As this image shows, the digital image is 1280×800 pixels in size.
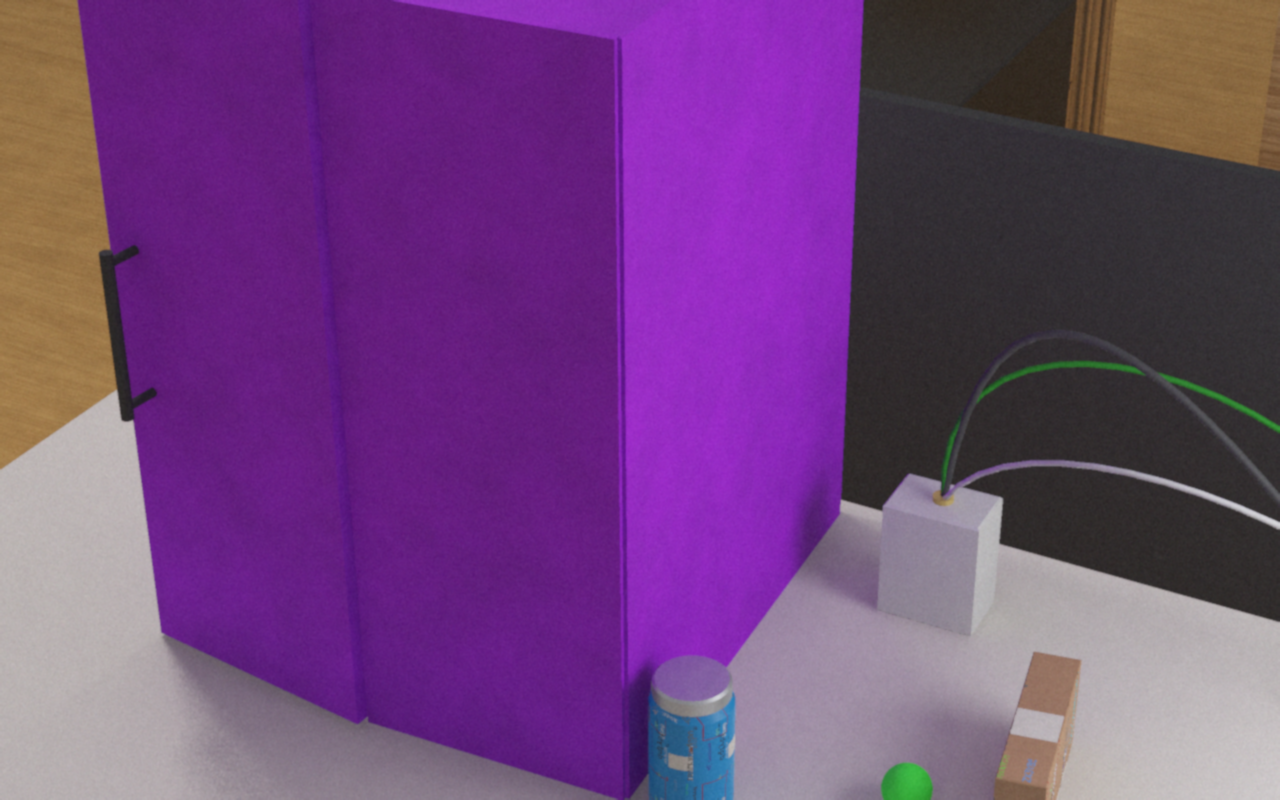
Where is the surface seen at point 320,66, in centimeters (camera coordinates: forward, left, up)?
(164.4, 22.1, 23.1)

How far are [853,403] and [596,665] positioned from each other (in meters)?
0.760

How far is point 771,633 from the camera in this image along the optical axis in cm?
203.9

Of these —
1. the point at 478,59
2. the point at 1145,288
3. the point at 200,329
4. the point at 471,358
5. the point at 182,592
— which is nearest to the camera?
the point at 478,59

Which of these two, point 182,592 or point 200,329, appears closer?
point 200,329

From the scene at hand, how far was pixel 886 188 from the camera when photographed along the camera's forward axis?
7.690 feet

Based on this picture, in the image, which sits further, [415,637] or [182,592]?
[182,592]

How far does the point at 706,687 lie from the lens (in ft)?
5.833

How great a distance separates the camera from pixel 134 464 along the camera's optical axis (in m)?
2.281

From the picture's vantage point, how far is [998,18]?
127.43 inches

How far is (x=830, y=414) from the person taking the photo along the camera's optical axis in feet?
6.912

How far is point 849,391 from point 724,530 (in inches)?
23.30

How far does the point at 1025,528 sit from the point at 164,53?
1110 mm

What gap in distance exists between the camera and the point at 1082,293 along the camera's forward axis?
7.515ft

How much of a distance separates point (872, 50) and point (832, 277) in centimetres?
117.7

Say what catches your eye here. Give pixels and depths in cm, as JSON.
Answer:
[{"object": "jar", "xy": [691, 730], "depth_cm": 177.2}]

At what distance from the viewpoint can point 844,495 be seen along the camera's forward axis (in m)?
2.543

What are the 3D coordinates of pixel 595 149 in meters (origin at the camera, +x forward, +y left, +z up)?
(1.575, 0.030, 0.166)
